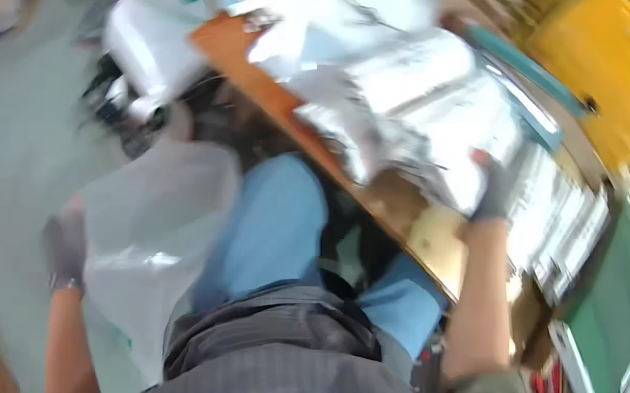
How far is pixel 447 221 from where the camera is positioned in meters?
0.517

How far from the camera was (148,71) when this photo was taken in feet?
2.301

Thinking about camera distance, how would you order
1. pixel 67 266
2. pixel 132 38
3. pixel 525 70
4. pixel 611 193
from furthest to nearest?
1. pixel 132 38
2. pixel 611 193
3. pixel 525 70
4. pixel 67 266

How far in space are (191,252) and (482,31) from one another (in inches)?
28.00

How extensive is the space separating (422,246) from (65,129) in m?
1.332

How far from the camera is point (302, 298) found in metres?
0.430

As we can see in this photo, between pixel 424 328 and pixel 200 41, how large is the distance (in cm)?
68.2

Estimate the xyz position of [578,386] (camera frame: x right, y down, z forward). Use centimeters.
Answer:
(56.3, 38.3, 39.7)

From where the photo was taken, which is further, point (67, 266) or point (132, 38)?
point (132, 38)

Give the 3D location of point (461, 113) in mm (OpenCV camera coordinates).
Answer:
(205, -120, 405)

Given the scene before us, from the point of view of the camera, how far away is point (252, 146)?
3.493 ft

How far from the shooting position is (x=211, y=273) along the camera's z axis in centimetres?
47.8

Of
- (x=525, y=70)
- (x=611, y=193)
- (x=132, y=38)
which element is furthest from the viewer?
(x=132, y=38)

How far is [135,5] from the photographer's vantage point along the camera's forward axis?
702 mm

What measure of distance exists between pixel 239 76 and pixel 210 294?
37.4cm

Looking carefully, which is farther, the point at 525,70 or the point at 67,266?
the point at 525,70

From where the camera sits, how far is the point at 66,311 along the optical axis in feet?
0.846

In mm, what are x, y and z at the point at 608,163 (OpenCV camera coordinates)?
(702, -99, 511)

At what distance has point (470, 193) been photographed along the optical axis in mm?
379

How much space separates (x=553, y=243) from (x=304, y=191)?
0.500 meters

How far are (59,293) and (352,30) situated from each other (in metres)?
0.592

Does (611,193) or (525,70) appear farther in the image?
(611,193)

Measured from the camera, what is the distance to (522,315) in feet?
1.591
